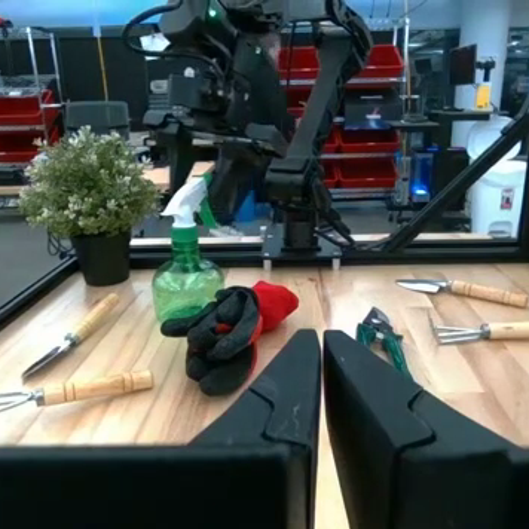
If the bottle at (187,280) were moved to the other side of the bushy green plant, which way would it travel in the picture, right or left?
left
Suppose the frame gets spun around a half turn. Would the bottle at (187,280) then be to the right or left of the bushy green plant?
left
